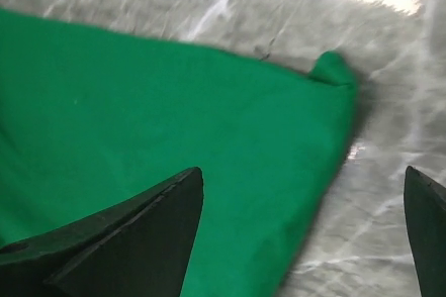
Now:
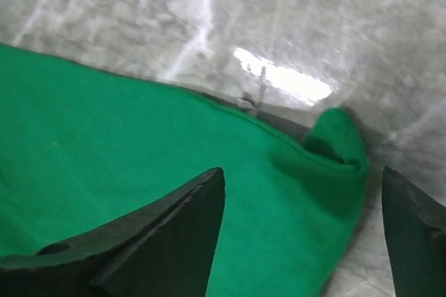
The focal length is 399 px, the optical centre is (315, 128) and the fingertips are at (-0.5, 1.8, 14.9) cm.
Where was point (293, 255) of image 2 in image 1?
[293, 176]
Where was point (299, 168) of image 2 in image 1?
[300, 102]
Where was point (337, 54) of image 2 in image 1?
[332, 11]
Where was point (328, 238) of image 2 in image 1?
[323, 160]
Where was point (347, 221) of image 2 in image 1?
[338, 144]
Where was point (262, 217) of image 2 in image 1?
[266, 148]
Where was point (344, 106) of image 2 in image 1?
[338, 50]
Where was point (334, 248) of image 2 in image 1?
[328, 168]
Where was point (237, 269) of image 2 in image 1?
[241, 197]
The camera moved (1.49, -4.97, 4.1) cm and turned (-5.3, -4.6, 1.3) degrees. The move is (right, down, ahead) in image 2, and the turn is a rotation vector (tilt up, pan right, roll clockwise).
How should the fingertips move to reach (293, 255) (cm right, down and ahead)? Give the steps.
Same point in image 1: (293, 176)
Lens distortion: small
With the camera's turn undone = (293, 176) rotated by (5.3, 4.6, -1.3) degrees = (326, 139)
Parallax in y = 139 - 255 = -116 px
Pixels from centre = 139 - 128 = 11 px
Depth = (focal length · move down - pixels from centre · move ahead) / parallax = (399 · (-4.97) - 11 · 4.1) / (-116) = (-1983.03 - 45.1) / (-116) = -2028.13 / (-116) = 17.5 cm
Right of the camera = (x - centre x) · depth / focal length = (293 - 315) · 17.5 / 399 = -1.0 cm
Down from the camera = (y - centre y) · depth / focal length = (255 - 128) · 17.5 / 399 = 5.6 cm
Offset = (right, down, depth) - fingertips = (-1.0, 5.6, 17.5) - (-0.5, 1.8, 14.9) = (-0.5, 3.8, 2.6) cm
Between the fingers? no
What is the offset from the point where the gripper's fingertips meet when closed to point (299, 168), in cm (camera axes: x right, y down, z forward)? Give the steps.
Same point in image 1: (300, 102)
Lens distortion: small
With the camera's turn undone = (300, 102) rotated by (5.3, 4.6, -1.3) degrees = (331, 65)
Parallax in y = 65 - 168 = -103 px
Pixels from centre = 65 - 128 = -63 px
Depth = (focal length · move down - pixels from centre · move ahead) / parallax = (399 · (-4.97) - (-63) · 4.1) / (-103) = (-1983.03 - (-258.3)) / (-103) = -1724.73 / (-103) = 16.7 cm
Right of the camera = (x - centre x) · depth / focal length = (299 - 315) · 16.7 / 399 = -0.7 cm
Down from the camera = (y - centre y) · depth / focal length = (168 - 128) · 16.7 / 399 = 1.7 cm
Offset = (right, down, depth) - fingertips = (-0.7, 1.7, 16.7) - (-0.5, 1.8, 14.9) = (-0.2, -0.1, 1.8) cm
Between the fingers? maybe
